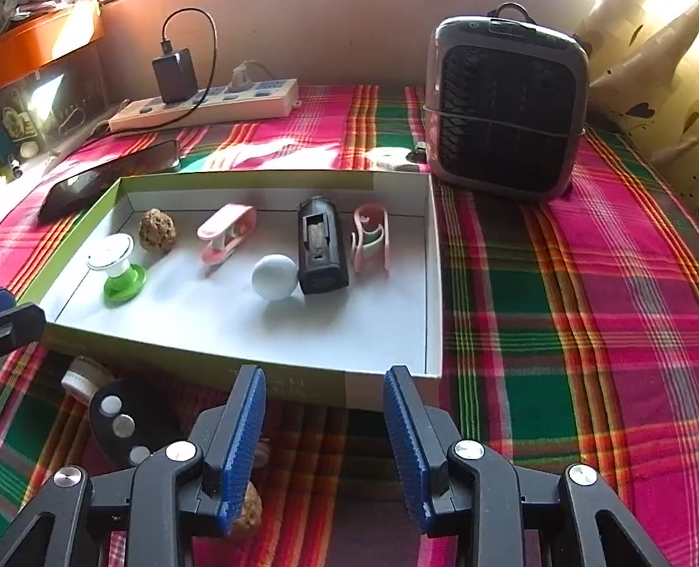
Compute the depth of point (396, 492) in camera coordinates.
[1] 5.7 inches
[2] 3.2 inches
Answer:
1
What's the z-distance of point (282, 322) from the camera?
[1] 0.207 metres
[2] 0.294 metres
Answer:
1
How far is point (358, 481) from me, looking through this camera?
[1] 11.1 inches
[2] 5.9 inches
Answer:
2
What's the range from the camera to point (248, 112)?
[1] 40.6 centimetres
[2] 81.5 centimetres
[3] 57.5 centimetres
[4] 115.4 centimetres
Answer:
1
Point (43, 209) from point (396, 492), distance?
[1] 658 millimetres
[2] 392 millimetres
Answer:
2
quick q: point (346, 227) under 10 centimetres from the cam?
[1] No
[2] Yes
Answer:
1
